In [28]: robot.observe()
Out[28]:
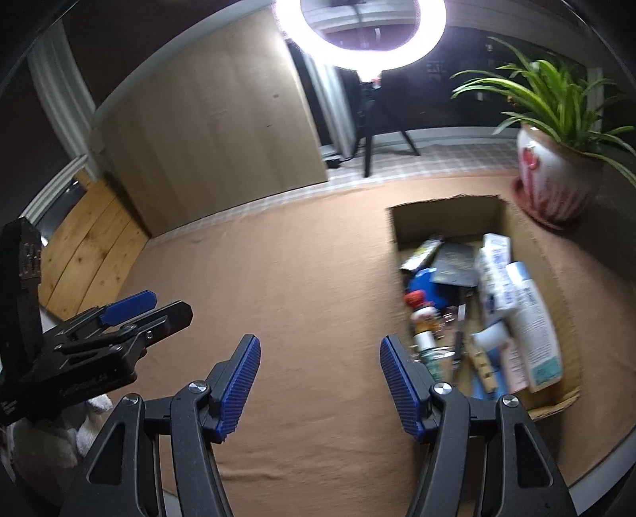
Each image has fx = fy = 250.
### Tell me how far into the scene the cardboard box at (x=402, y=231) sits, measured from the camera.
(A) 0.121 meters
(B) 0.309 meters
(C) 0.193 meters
(B)

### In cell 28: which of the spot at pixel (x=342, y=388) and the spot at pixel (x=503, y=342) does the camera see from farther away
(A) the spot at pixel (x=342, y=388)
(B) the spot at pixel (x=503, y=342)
(A)

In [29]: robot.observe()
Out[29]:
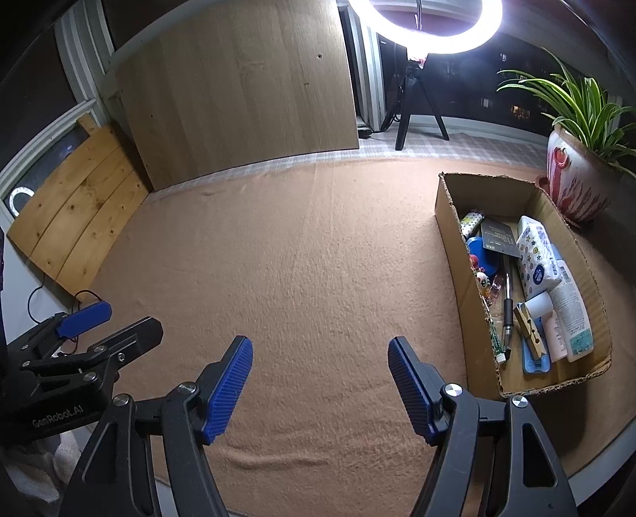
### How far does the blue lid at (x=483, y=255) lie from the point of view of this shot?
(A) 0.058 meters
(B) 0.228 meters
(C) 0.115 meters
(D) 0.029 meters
(B)

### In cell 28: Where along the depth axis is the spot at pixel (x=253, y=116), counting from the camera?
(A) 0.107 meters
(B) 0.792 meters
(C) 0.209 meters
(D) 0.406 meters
(D)

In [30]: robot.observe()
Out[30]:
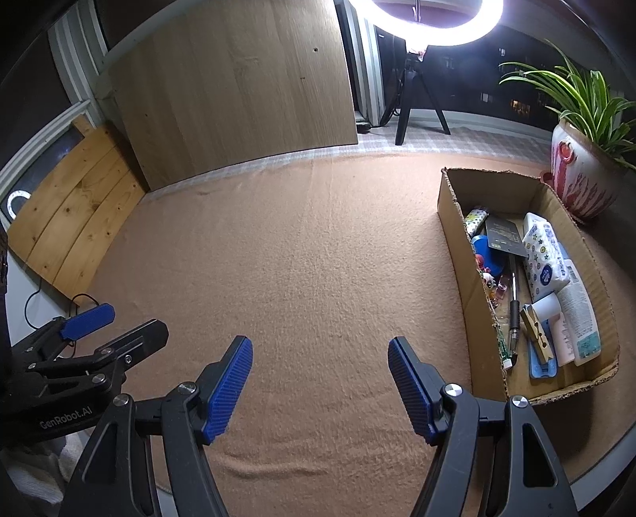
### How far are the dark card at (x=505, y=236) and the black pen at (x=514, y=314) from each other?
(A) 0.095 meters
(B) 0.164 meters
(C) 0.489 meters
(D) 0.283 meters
(A)

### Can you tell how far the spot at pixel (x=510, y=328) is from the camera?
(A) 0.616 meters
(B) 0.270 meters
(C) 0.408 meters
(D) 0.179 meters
(D)

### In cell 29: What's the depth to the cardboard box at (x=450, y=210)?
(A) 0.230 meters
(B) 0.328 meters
(A)

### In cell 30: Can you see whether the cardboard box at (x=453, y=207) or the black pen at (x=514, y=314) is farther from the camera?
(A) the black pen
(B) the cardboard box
(B)

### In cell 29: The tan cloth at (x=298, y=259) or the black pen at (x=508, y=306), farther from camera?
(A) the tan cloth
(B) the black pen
(A)

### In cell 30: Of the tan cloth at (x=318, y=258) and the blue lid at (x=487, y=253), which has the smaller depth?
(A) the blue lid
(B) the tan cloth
(A)

